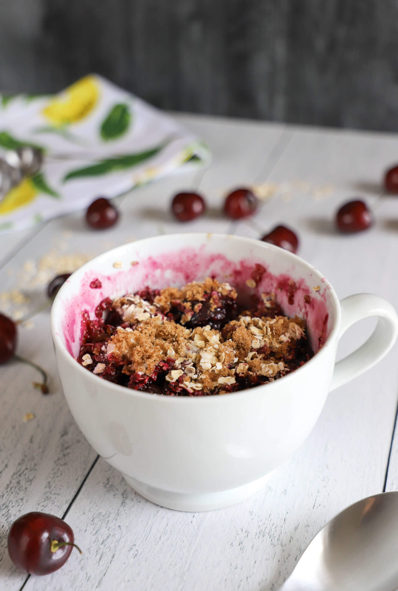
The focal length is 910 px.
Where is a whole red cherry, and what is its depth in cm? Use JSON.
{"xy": [40, 543], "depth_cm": 30.6}
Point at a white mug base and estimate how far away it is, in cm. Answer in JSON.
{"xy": [197, 499], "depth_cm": 33.0}
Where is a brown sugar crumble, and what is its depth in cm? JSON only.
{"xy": [192, 340], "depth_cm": 34.4}
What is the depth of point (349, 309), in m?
0.321
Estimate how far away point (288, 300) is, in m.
0.357
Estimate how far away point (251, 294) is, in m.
0.375
